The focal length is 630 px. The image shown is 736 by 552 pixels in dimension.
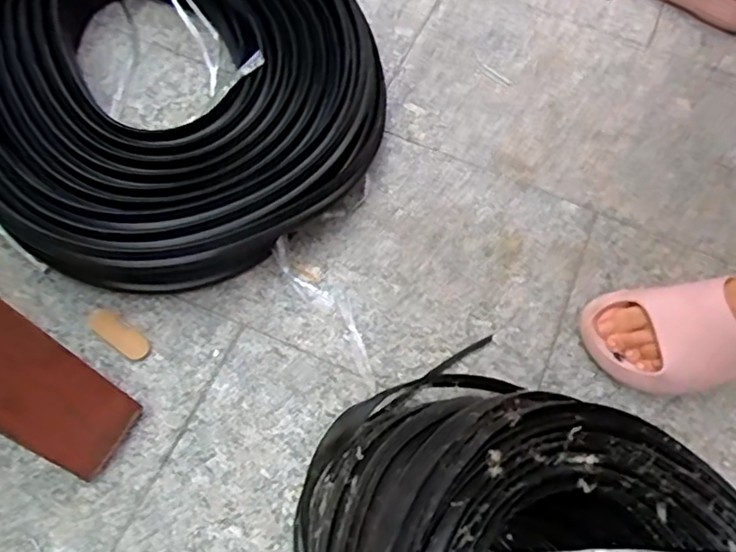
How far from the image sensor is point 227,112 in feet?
2.247

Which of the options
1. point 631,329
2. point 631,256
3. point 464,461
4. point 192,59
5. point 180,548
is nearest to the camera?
point 464,461

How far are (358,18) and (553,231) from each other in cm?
34.6

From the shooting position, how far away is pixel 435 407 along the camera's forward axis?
0.513m

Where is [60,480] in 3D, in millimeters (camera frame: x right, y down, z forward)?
(-282, 188, 578)

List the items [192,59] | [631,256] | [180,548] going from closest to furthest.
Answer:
[180,548], [631,256], [192,59]

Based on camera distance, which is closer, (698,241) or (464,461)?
(464,461)

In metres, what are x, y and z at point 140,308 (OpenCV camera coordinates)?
(-0.236, 0.034, 0.655)

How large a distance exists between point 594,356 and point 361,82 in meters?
0.388

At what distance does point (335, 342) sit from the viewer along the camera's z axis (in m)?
0.644

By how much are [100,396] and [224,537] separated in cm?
16.6

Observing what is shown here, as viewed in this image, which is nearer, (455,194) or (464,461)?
(464,461)

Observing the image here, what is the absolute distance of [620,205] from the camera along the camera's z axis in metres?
0.740

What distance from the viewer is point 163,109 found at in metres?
0.784

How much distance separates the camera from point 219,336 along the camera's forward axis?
644mm

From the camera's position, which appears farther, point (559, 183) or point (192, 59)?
point (192, 59)

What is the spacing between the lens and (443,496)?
428 mm

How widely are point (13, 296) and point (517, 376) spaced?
0.529 meters

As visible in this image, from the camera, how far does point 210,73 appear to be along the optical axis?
2.636 feet

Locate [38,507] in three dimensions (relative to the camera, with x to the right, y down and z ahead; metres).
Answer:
(-0.297, 0.209, 0.567)

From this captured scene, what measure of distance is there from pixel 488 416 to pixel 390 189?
336 millimetres

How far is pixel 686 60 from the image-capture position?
85.7cm

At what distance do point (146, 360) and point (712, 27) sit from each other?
0.878 metres
